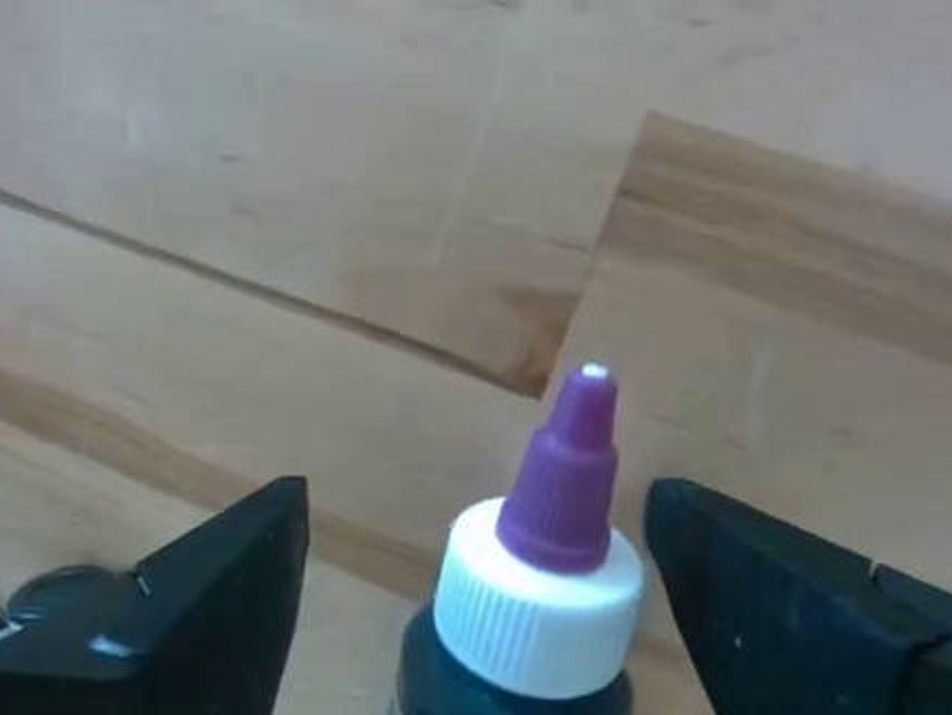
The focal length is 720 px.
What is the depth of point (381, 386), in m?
0.12
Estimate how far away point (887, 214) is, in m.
0.09
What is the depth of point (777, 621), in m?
0.08
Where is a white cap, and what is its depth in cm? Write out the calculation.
Location: (535, 628)
Opposite edges: (440, 576), (632, 631)
Size in the image = sqrt((632 - 440)**2 + (631 - 576)**2) = 200 px
Actual size ~ 2.4 cm
Depth = focal length * actual size / size in the image = 720 * 2.4 / 200 = 8.6 cm
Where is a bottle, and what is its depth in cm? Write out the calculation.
Location: (511, 702)
Opposite edges: (443, 569), (638, 606)
Size in the image = sqrt((638 - 443)**2 + (606 - 569)**2) = 198 px
Actual size ~ 2.4 cm
Depth = focal length * actual size / size in the image = 720 * 2.4 / 198 = 8.7 cm
